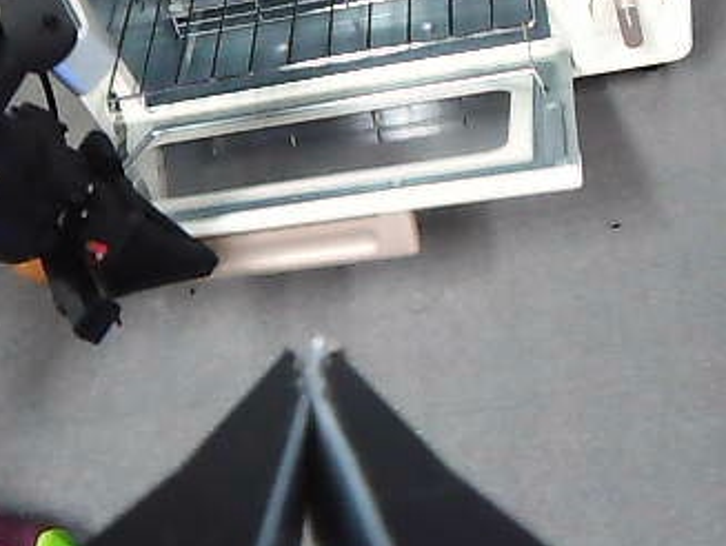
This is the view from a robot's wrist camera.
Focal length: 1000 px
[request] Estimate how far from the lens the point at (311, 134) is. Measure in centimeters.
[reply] 64.4 centimeters
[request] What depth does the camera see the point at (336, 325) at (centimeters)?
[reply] 56.0 centimeters
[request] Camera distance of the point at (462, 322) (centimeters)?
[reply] 54.2 centimeters
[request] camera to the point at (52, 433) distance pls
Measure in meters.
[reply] 0.568 meters
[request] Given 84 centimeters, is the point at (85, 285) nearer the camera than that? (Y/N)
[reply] Y
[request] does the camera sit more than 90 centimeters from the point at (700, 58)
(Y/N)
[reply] N
